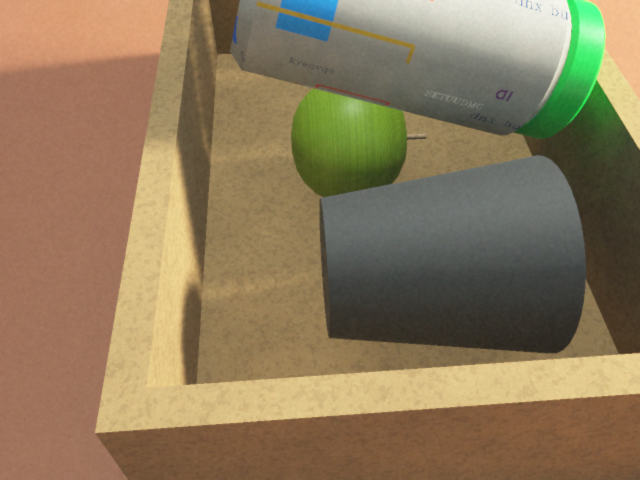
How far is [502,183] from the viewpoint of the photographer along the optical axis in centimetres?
21.9

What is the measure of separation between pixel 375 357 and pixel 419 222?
0.235 ft

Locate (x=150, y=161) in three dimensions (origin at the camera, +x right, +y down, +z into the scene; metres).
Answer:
(-0.064, -0.030, 0.232)

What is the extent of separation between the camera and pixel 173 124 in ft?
0.81

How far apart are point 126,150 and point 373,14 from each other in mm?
183

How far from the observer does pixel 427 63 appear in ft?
0.76

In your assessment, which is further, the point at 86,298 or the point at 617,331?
the point at 86,298

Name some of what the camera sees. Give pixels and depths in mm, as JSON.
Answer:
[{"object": "cup", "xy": [457, 260], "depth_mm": 209}]

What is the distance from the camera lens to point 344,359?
0.26 metres

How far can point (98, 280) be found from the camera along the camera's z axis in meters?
0.29

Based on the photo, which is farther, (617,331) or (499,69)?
(617,331)

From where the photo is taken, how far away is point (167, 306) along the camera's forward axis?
0.20 m

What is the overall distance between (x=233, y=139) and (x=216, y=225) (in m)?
0.07

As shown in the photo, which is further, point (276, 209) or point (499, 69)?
point (276, 209)

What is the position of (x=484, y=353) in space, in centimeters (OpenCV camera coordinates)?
(6.9, 4.8, 25.9)

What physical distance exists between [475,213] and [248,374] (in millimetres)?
113

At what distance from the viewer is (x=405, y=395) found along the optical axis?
0.17 meters

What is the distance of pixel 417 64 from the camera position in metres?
0.23
